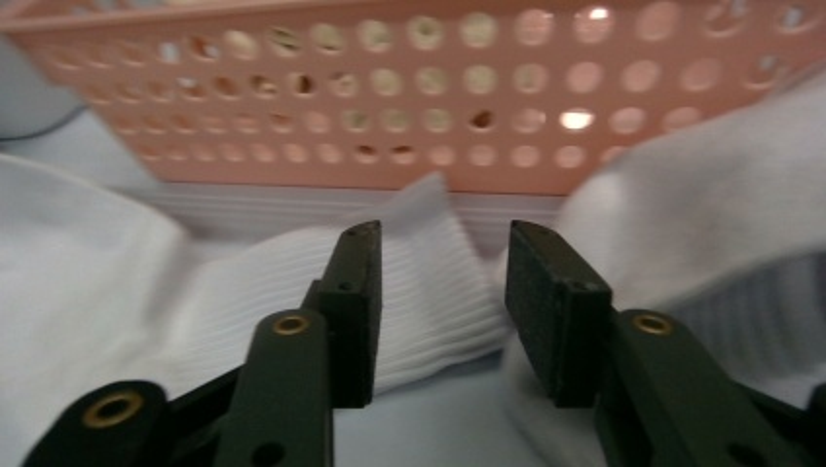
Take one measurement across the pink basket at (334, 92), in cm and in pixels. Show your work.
Physical size ≈ 23.4 cm
Edges: (84, 97), (758, 97)
Apparent size = 758 - 84 = 674 px
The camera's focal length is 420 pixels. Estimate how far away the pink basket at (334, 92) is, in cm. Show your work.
Depth = focal length × physical size / apparent size = 420 × 23.4 / 674 = 14.6 cm
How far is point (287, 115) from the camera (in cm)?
15.7
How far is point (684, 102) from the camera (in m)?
0.123
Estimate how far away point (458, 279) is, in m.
0.134
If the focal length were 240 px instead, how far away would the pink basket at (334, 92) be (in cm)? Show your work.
Depth = focal length × physical size / apparent size = 240 × 23.4 / 674 = 8.3 cm
